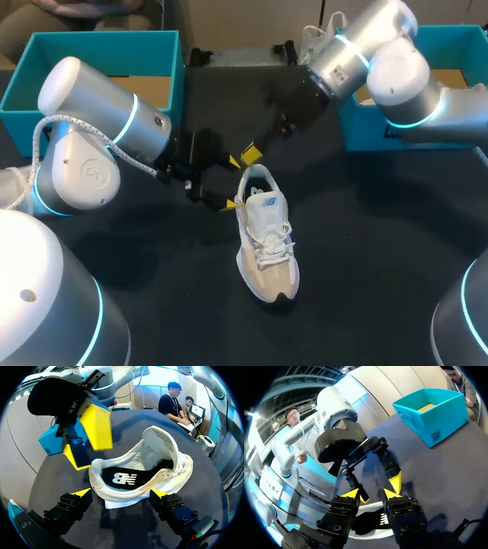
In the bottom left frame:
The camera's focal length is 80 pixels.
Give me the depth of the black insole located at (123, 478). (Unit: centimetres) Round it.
16 centimetres
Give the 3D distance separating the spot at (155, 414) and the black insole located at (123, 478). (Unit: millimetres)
736 millimetres
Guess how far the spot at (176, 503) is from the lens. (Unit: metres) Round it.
0.06 metres
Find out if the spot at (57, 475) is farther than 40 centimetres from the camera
no
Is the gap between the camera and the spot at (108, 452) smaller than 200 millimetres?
no
